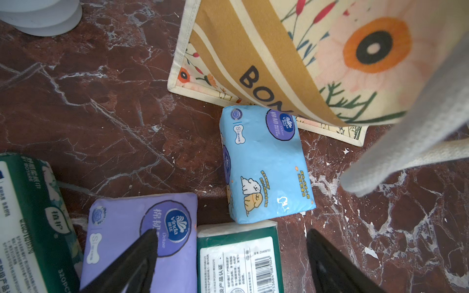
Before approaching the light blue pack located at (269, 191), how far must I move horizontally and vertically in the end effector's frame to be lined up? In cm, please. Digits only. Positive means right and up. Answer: [4.1, -4.0]
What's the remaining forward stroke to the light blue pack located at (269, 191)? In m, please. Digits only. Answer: 0.083
